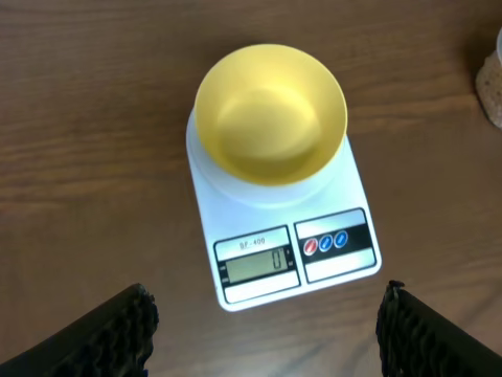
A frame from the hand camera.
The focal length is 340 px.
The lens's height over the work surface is 12.8 in.
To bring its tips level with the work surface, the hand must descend 8.9 in.
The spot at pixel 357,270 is 0.6 in above the work surface.
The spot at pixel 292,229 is 0.8 in above the work surface.
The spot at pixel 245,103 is 1.7 in above the work surface.
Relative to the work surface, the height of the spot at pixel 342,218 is 0.9 in.
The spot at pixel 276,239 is 0.8 in above the work surface.
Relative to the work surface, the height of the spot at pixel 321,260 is 0.7 in.
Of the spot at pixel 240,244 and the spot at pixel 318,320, the spot at pixel 240,244 is higher.
